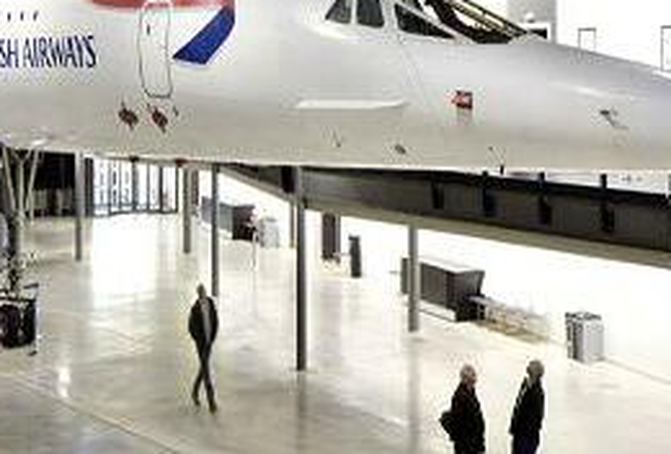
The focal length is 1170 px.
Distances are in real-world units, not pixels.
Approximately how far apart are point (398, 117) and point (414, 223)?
10.8 ft

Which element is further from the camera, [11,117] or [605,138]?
[11,117]

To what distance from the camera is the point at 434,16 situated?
11.0m

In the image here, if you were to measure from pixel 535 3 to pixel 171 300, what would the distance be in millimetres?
7719

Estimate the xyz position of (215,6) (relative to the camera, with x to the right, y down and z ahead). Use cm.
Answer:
(-124, -229, 1214)

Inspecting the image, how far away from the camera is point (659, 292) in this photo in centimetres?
1715

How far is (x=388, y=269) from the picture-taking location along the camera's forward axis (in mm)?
23332

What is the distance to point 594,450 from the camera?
13.4 metres

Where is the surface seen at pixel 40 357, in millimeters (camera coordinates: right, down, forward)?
(-3983, 1771, 15532)

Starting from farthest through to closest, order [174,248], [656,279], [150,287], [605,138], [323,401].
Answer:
[174,248], [150,287], [656,279], [323,401], [605,138]

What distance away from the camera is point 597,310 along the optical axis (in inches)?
709

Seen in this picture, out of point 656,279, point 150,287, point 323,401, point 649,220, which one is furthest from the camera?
point 150,287

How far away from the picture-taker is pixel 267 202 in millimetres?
28635

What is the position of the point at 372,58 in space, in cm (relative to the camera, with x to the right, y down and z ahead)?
(33, -157, 1110)

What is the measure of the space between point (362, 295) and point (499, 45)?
453 inches

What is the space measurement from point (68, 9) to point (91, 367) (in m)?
4.70

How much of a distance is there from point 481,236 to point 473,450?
3627 mm

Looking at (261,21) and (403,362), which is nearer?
(261,21)

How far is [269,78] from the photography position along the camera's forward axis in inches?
466

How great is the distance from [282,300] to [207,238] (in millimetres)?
7280

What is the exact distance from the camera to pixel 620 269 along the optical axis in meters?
17.8

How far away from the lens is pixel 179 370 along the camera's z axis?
15398 millimetres

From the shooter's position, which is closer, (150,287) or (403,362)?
(403,362)
